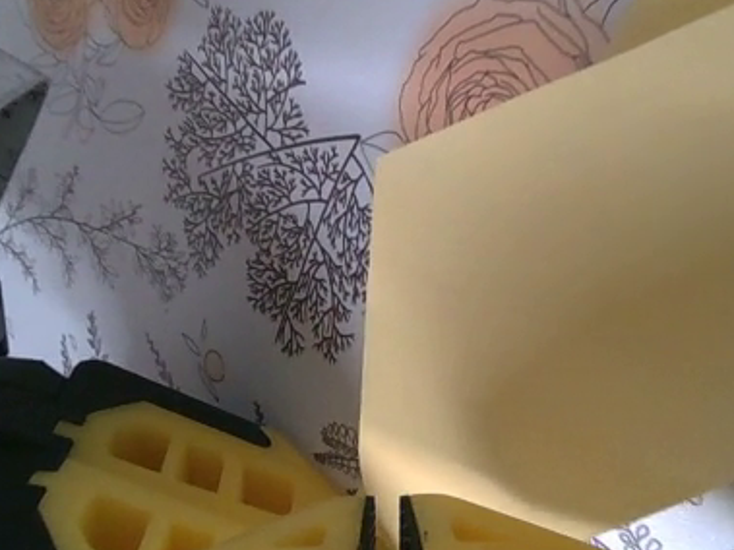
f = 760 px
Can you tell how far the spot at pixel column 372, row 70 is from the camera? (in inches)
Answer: 5.2in.
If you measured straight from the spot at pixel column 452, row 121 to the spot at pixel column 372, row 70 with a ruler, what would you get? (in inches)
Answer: 0.8in.
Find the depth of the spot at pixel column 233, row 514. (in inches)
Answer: 5.1in.
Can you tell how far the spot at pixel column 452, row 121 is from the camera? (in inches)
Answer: 4.8in.
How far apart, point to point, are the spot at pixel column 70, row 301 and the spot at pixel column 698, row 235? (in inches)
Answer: 7.4in.
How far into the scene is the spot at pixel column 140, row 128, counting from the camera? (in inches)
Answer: 7.3in.
